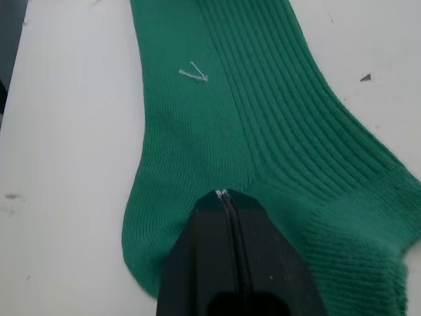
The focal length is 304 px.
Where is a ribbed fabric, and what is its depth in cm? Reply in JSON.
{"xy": [260, 101], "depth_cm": 12.3}
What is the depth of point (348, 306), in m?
0.07
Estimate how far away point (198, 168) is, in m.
0.11
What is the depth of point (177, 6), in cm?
15.9
